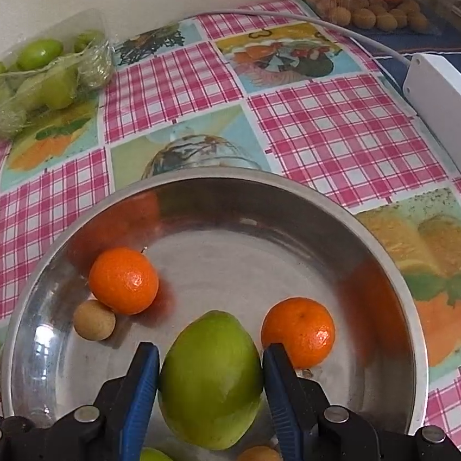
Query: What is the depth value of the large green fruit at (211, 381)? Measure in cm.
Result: 11.1 centimetres
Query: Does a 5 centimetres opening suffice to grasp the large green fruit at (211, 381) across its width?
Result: Yes
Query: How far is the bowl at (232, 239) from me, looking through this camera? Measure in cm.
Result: 20.4 centimetres
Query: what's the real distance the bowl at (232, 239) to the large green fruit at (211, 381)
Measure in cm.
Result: 10.9 centimetres
